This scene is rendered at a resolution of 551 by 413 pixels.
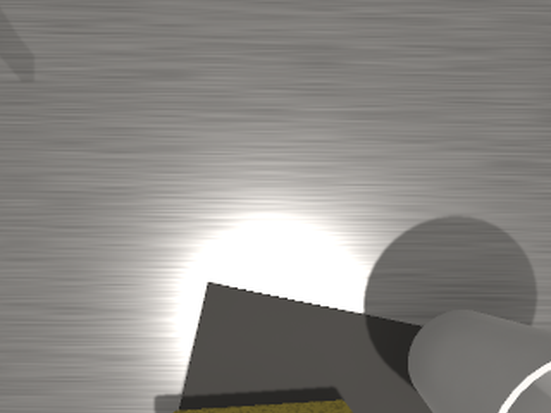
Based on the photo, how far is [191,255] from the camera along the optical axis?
0.305m

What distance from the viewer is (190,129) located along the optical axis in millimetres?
298

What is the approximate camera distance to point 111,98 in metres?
0.287

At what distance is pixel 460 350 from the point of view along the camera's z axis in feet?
0.938

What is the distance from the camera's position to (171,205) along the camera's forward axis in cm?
30.0

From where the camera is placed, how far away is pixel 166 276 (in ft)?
0.993
